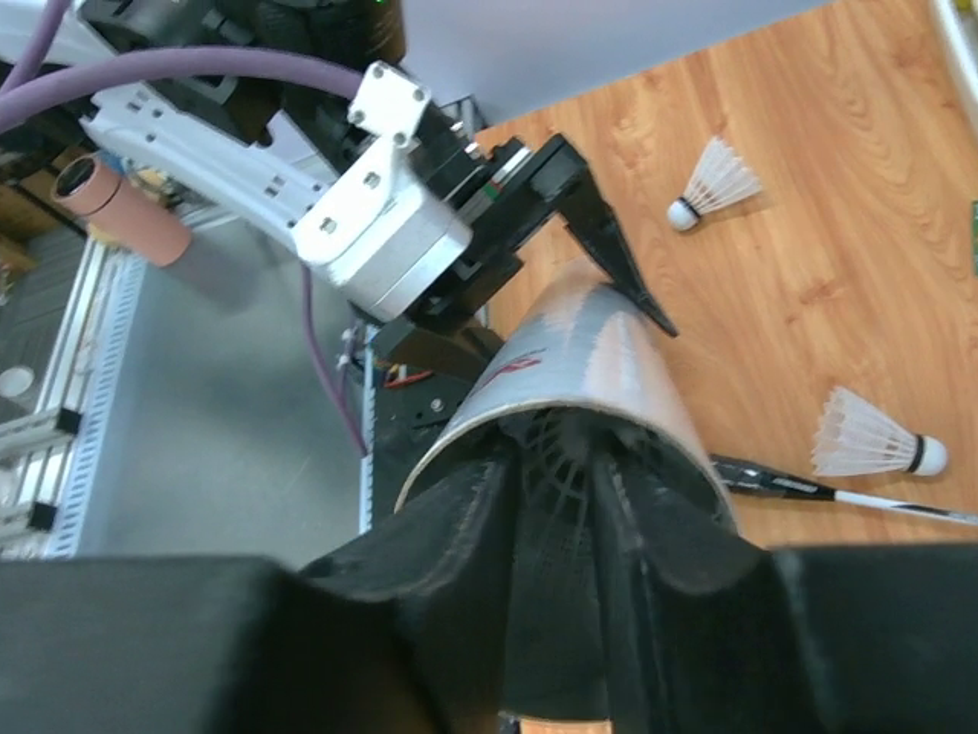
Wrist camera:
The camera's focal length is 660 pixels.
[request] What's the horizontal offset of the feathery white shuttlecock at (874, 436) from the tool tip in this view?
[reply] 210 millimeters right.
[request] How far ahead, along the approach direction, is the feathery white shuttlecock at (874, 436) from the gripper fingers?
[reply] About 154 millimeters.
